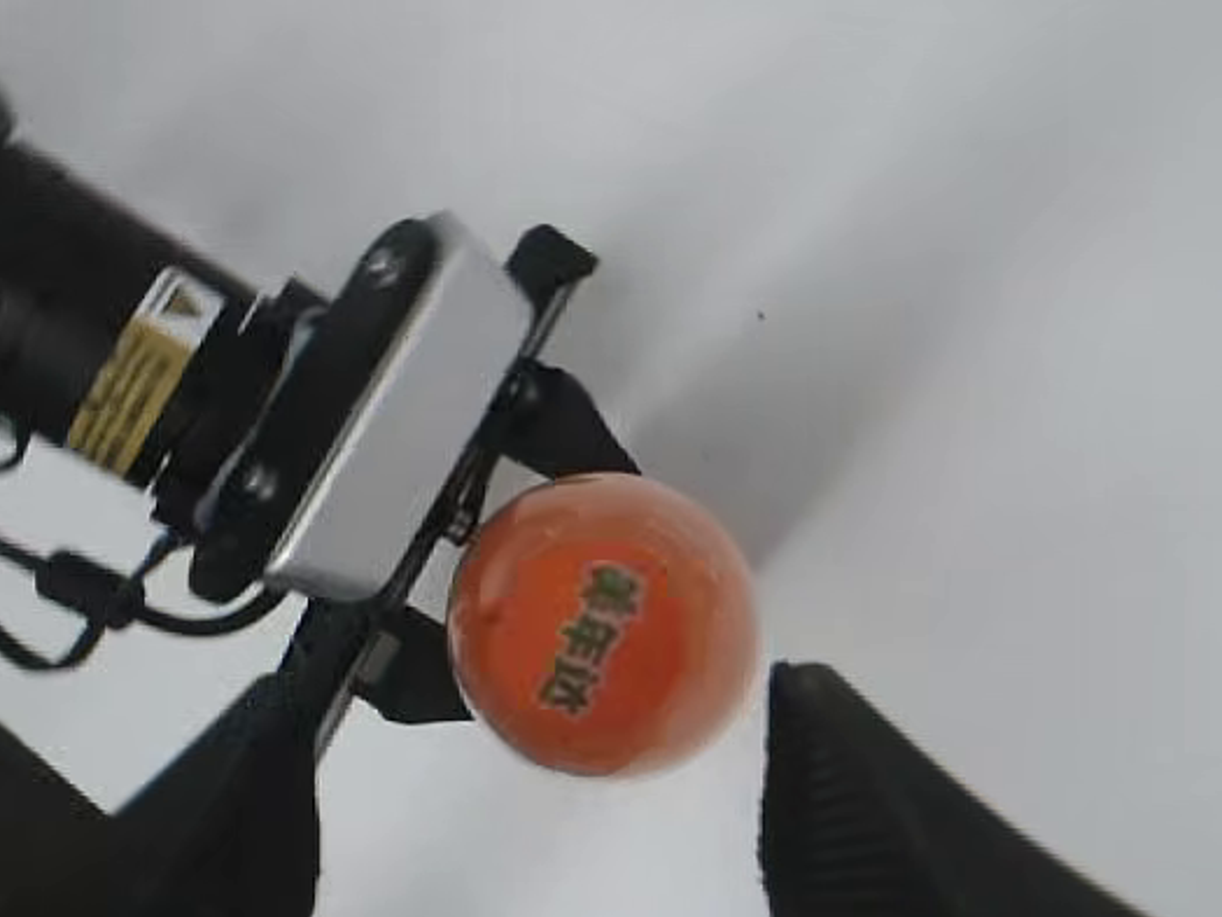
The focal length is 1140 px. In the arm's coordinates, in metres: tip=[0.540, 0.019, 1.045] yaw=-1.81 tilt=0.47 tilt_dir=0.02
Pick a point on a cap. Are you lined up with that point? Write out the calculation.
Cap: pixel (602, 621)
Going straight down, the gripper lands at: (583, 702)
Error right in the image ~ 0.003 m
Error up in the image ~ 0.012 m
Image right, in the arm's axes = (cos(yaw), sin(yaw)) = (cos(-1.81), sin(-1.81)) = (-0.237, -0.972)
Image up, in the arm's axes = (-sin(yaw), cos(yaw)) = (0.972, -0.237)
Move = error right * image right + error up * image up = 0.003 * (-0.237, -0.972) + 0.012 * (0.972, -0.237) = (0.011, -0.006) m
New position = tip + move = (0.540, 0.019) + (0.011, -0.006) = (0.551, 0.013) m
Distance to move = sqrt(0.011**2 + (-0.006)**2) = 0.013 m
Lined up (within 0.02 m)? 0.013 < 0.02, so yes
